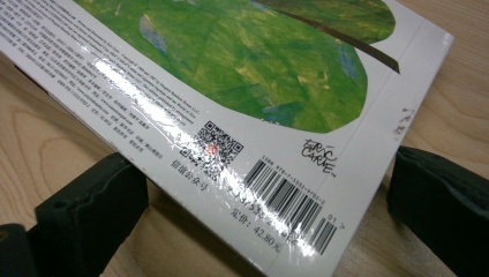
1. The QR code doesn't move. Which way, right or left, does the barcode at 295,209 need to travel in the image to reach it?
left
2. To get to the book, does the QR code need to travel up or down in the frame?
up
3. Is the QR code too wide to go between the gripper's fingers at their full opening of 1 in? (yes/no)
no
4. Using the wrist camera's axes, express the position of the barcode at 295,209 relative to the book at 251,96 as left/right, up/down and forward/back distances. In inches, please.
right: 0.4 in, then down: 1.3 in, then back: 0.5 in
